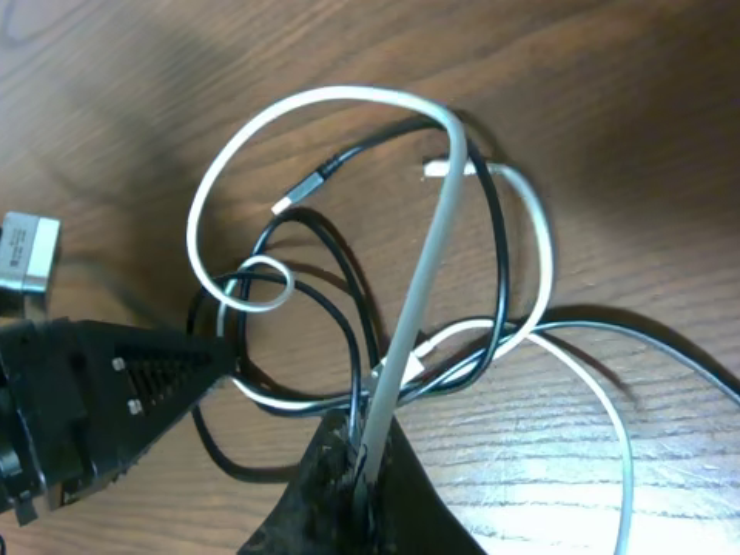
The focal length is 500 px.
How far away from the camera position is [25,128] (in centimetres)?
39.4

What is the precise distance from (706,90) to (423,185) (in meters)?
0.106

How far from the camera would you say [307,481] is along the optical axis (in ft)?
0.229

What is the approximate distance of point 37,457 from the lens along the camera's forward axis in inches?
7.21

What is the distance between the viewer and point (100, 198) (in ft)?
1.122

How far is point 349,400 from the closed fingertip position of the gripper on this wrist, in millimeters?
147

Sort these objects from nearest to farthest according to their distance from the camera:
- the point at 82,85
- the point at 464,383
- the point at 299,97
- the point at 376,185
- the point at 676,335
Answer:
the point at 676,335 → the point at 464,383 → the point at 376,185 → the point at 299,97 → the point at 82,85

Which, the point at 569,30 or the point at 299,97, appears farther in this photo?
the point at 299,97

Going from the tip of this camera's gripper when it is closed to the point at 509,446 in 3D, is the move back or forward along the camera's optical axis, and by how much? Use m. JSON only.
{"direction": "forward", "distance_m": 0.110}

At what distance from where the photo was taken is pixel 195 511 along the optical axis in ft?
0.963

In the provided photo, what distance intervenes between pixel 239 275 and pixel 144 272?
3.51 inches

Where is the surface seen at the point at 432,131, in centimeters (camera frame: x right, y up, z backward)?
(2.7, 6.4, -22.2)

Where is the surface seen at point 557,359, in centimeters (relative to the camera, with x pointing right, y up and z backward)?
(7.2, -3.2, -19.7)

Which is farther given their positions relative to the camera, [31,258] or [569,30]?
[31,258]

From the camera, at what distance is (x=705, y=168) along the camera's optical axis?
0.572 ft

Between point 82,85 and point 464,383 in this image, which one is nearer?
point 464,383

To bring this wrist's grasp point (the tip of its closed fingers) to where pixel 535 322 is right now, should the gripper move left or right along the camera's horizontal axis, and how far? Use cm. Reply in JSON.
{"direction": "right", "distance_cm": 7.0}

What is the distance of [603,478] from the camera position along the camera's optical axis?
0.617 ft

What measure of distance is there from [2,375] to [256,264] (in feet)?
0.408

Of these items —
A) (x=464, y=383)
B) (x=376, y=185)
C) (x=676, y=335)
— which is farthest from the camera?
(x=376, y=185)

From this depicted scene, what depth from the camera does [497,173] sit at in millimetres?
208

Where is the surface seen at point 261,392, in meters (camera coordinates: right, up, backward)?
(-0.059, -0.062, -0.266)

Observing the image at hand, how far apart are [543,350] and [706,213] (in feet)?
0.239

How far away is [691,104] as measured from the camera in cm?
17.6

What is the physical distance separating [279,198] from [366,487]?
0.700 feet

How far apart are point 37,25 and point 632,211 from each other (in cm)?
45.2

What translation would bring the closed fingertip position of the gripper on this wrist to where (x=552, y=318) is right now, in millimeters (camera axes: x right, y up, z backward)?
(76, 19, -103)
